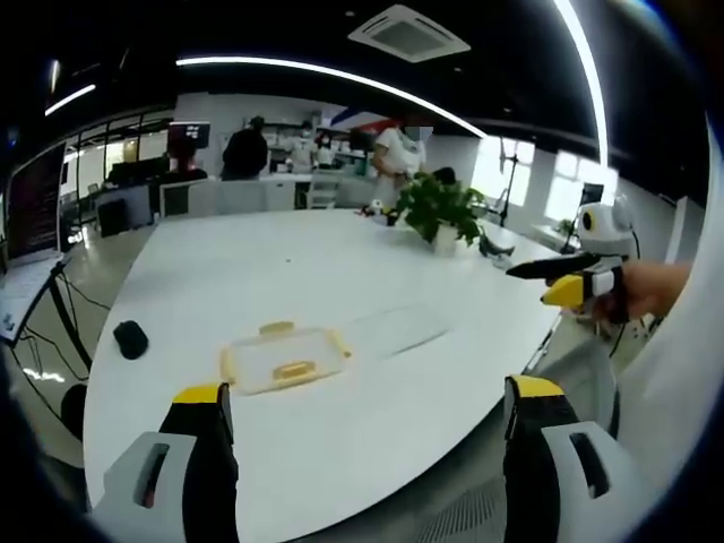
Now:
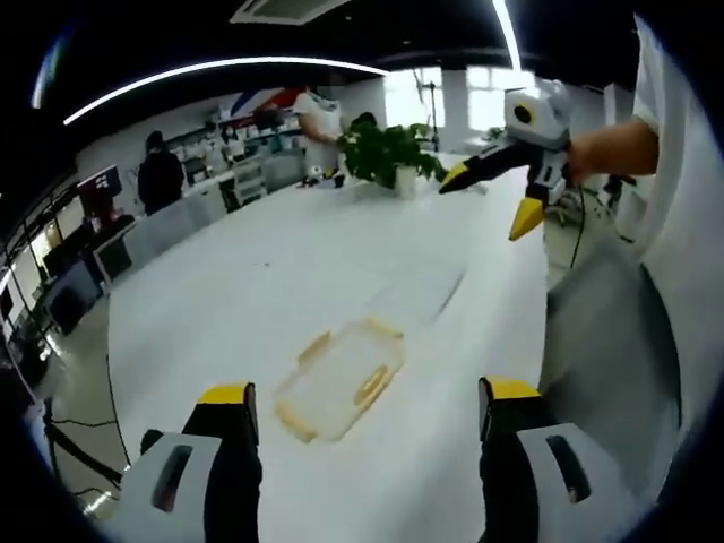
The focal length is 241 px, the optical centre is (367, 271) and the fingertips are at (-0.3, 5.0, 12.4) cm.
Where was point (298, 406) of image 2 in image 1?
[236, 358]
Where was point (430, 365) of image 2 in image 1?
[357, 386]
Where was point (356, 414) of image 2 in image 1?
[275, 386]
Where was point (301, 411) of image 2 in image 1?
[235, 362]
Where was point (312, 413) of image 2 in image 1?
[241, 369]
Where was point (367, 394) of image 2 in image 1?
[287, 375]
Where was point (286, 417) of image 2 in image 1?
[225, 362]
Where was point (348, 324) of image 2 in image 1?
[317, 327]
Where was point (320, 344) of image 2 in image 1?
[281, 328]
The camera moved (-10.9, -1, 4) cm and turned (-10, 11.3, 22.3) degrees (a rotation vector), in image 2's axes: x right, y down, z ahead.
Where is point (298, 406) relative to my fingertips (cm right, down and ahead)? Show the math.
Match in image 1: (236, 358)
Lens distortion: too large to triangulate
Depth ≈ 25.9 cm
Right of the camera ≈ -8.8 cm
Down from the camera ≈ 17.0 cm
From the fingertips = (right, down, depth) - fingertips = (-8.8, 17.0, 25.9) - (-0.3, 5.0, 12.4) = (-8.5, 12.0, 13.5) cm
Between the fingers? no
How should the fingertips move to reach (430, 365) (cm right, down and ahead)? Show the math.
Match in image 1: (357, 386)
Lens distortion: small
Corrected for the turn = (357, 386) rotated by (10, -11.3, -22.3) degrees = (346, 344)
Parallax in x = 346 - 430 = -84 px
Pixels from centre = 346 - 367 = -21 px
Depth = (focal length × move right - pixels from centre × move ahead) / parallax = (241 × (-10.9) - (-21) × 4) / (-84) = (-2626.9 - (-84)) / (-84) = -2542.9 / (-84) = 30.3 cm
Right of the camera ≈ 8.6 cm
Down from the camera ≈ 12.9 cm
From the fingertips = (right, down, depth) - fingertips = (8.6, 12.9, 30.3) - (-0.3, 5.0, 12.4) = (8.9, 7.9, 17.9) cm
Between the fingers? no
